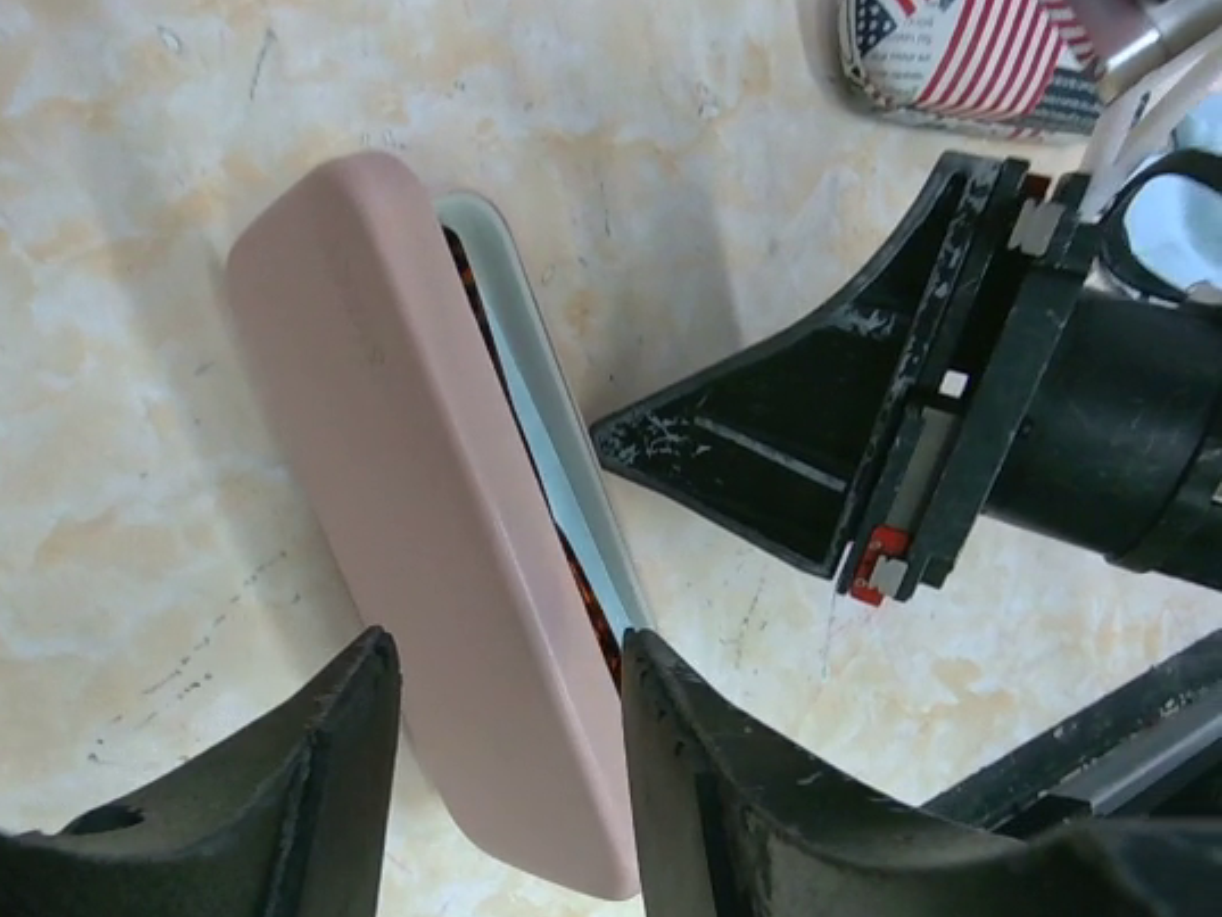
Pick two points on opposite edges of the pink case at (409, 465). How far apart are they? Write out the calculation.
True span ~ 16.0 cm
Edges: (302, 181), (569, 885)
Span in pixels = sqrt((569 - 302)**2 + (885 - 181)**2) = 753 px
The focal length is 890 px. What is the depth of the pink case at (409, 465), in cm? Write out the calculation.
Depth = focal length * true span / span in pixels = 890 * 16.0 / 753 = 18.9 cm
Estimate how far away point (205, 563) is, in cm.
22.4
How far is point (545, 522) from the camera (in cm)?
17.5
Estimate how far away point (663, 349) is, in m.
0.284
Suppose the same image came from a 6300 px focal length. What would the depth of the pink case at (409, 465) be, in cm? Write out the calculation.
Depth = focal length * true span / span in pixels = 6300 * 16.0 / 753 = 133.9 cm
